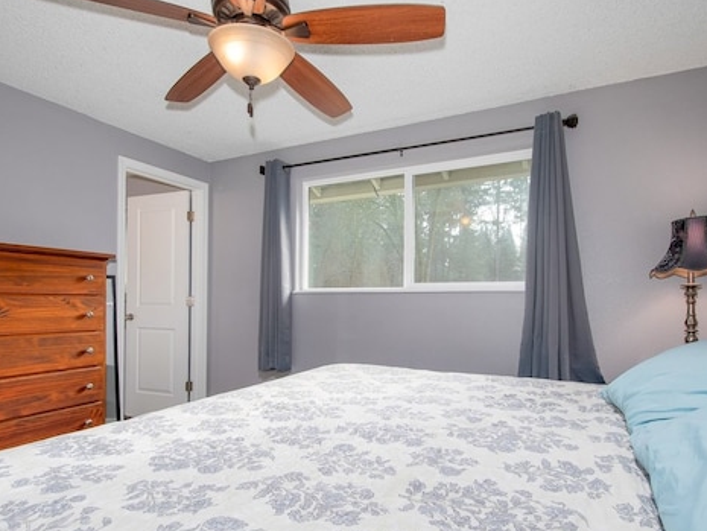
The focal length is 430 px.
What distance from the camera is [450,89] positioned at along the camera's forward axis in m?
2.78

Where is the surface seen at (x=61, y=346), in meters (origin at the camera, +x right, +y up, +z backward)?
(-1.61, -0.44, -2.36)

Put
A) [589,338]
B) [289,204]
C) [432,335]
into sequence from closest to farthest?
[589,338]
[432,335]
[289,204]

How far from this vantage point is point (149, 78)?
261 cm

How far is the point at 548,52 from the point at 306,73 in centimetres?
141

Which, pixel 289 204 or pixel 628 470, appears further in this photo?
pixel 289 204

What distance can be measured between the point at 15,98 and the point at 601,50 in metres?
3.49

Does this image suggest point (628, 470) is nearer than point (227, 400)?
Yes

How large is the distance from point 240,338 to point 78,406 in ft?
5.40

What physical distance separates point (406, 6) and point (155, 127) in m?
2.60

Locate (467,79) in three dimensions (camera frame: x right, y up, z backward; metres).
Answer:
(0.70, 1.14, -2.66)

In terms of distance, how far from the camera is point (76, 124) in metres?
3.06

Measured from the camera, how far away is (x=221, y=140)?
3686mm

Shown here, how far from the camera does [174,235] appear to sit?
4100mm

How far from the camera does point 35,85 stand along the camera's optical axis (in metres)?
2.68

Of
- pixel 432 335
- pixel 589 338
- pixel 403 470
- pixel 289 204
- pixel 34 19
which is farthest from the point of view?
pixel 289 204

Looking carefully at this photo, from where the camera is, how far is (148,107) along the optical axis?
9.85ft

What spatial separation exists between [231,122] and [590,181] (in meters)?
2.56

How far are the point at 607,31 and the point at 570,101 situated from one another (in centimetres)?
69

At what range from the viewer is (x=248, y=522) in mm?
738

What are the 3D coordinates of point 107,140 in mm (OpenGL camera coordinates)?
(-1869, 944, -3271)

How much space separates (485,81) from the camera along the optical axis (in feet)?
8.81

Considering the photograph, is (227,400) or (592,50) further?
(592,50)
